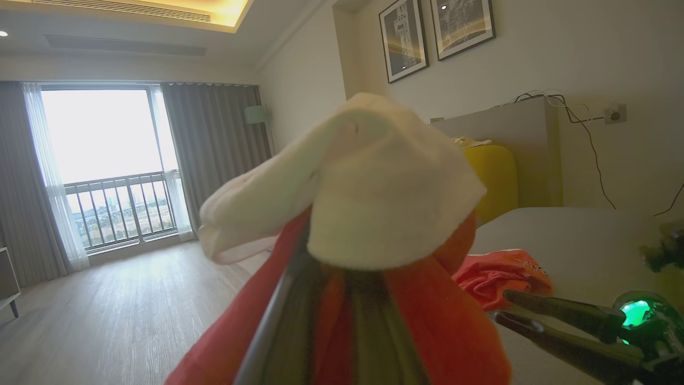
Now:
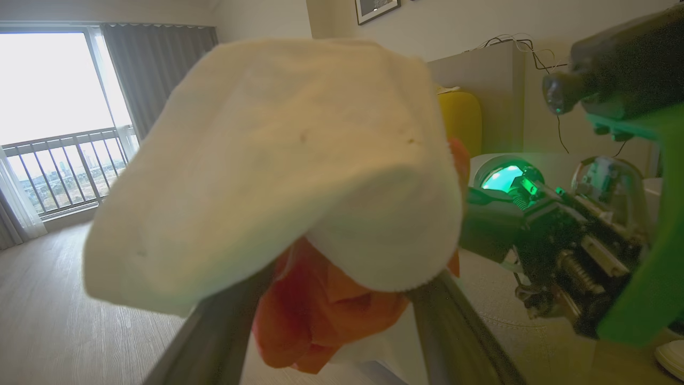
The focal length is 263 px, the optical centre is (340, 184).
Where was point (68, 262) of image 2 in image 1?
[106, 297]
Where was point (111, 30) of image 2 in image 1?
[170, 88]
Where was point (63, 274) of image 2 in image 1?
[100, 310]
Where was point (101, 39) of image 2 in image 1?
[160, 96]
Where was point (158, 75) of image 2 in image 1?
[206, 126]
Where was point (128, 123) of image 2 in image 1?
[175, 168]
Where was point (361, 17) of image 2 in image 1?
[391, 76]
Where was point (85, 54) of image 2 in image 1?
[145, 109]
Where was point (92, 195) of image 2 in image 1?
[134, 232]
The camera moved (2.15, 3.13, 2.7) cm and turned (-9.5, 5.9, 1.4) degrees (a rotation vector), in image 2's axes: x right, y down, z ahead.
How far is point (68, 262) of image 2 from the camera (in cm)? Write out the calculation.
Same point in image 1: (106, 297)
Lens distortion: too large to triangulate
Depth ≈ 165.4 cm
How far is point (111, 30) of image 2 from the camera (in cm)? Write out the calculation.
Same point in image 1: (170, 88)
Lens distortion: too large to triangulate
Depth ≈ 256.7 cm
